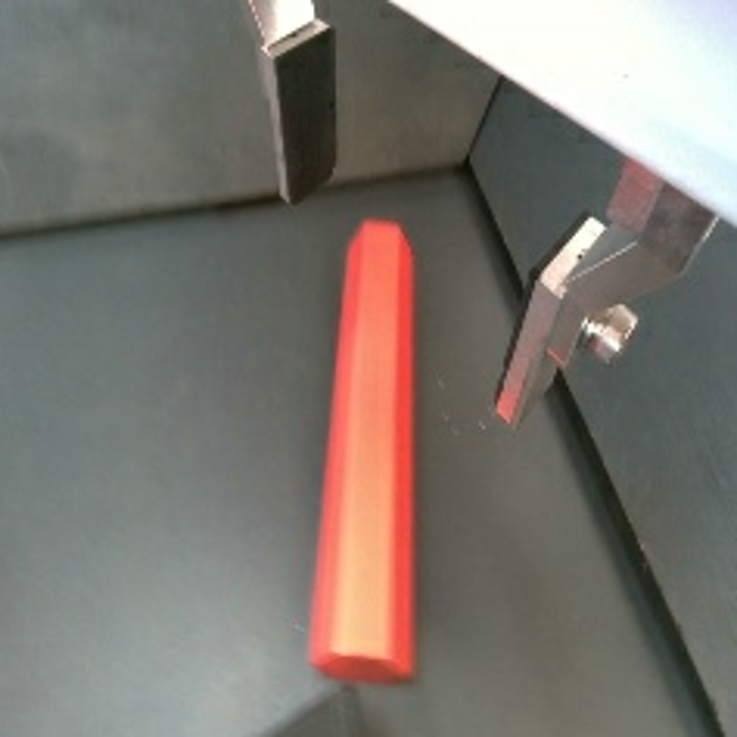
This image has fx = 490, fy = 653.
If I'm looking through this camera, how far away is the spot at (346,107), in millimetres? The depth is 278 mm.
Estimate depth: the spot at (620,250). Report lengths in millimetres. The camera is 95 mm from the spot at (620,250).
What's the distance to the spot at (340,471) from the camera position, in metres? 0.181 m or so.
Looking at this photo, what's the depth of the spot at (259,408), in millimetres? Somewhere near 221 mm.
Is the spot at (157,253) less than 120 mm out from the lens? No
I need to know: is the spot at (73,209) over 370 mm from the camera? No
